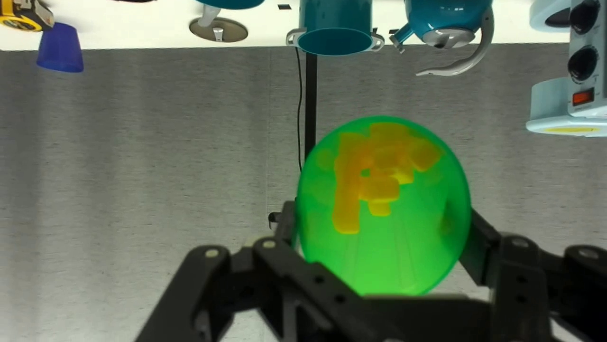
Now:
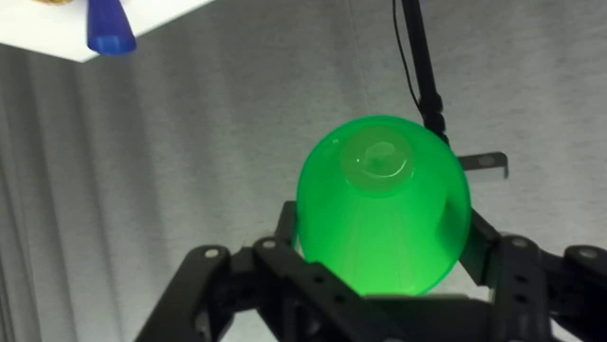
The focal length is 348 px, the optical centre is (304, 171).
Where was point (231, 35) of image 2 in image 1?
[160, 54]
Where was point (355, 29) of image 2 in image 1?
[269, 84]
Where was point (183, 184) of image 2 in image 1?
[80, 176]
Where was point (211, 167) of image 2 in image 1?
[114, 166]
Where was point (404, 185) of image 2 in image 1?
hidden
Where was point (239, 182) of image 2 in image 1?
[140, 185]
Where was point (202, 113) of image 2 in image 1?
[115, 115]
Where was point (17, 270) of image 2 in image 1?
out of view
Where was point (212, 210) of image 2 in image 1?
[106, 206]
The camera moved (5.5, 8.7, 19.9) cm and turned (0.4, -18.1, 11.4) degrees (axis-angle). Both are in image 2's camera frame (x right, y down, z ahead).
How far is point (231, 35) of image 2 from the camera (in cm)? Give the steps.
Match in image 1: (160, 54)
Lens distortion: small
Corrected for the turn = (160, 54) rotated by (-0.4, 18.1, -11.4) degrees = (259, 84)
Parallax in y = 84 − 35 = 49 px
Pixels from centre = 84 − 171 = -87 px
Depth = (focal length × move down − pixels from centre × move ahead) ÷ parallax = (348 × 8.7 − (-87) × 19.9) ÷ 49 = (3027.6 − (-1731.3)) ÷ 49 = 4758.9 ÷ 49 = 97.1 cm
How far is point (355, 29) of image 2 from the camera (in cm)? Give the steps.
Match in image 1: (269, 84)
Lens distortion: small
Corrected for the turn = (269, 84) rotated by (-0.4, 18.1, -11.4) degrees = (363, 83)
Parallax in y = 83 − 29 = 54 px
Pixels from centre = 83 − 171 = -88 px
Depth = (focal length × move down − pixels from centre × move ahead) ÷ parallax = (348 × 8.7 − (-88) × 19.9) ÷ 54 = (3027.6 − (-1751.2)) ÷ 54 = 4778.8 ÷ 54 = 88.5 cm
